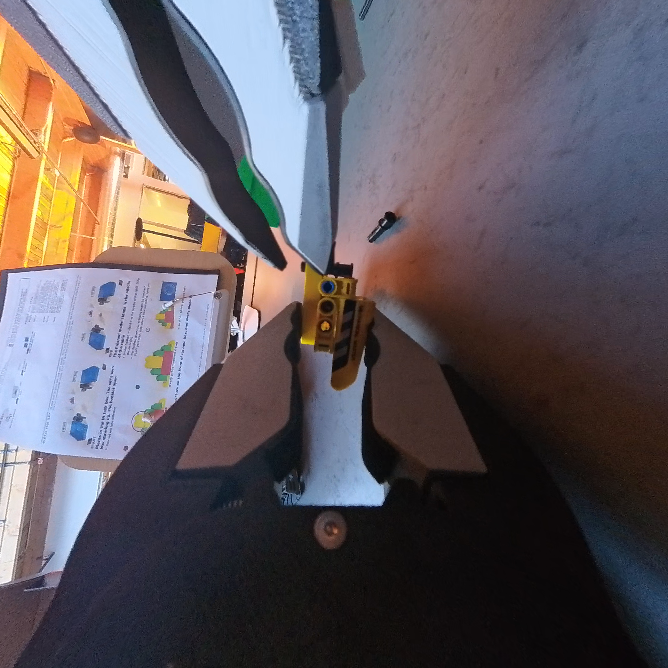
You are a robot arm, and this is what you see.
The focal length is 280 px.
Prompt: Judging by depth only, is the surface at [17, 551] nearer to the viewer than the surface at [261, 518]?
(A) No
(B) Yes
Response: A

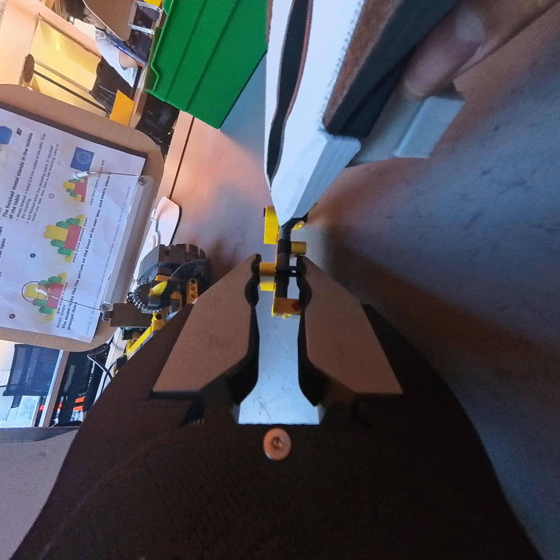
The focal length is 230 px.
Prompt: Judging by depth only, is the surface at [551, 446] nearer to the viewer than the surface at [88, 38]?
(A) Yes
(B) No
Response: A

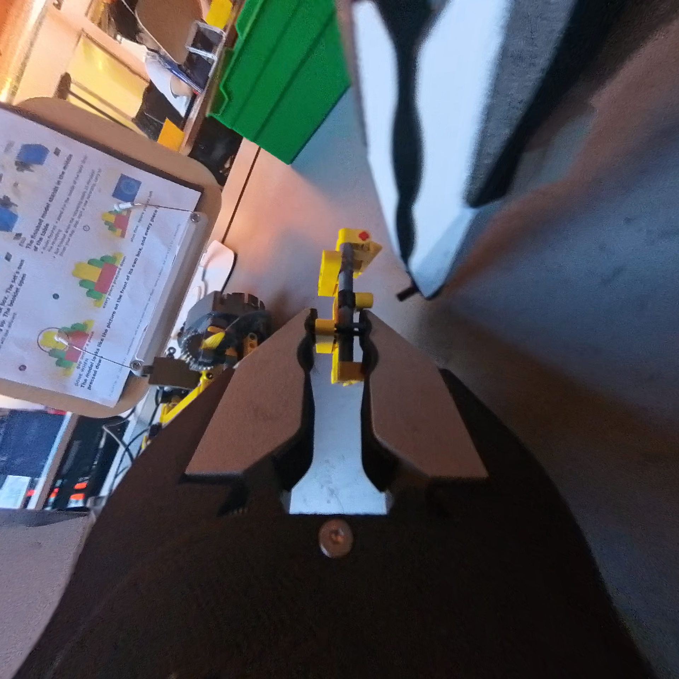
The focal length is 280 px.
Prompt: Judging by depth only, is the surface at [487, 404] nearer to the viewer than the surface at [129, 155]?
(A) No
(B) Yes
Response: B

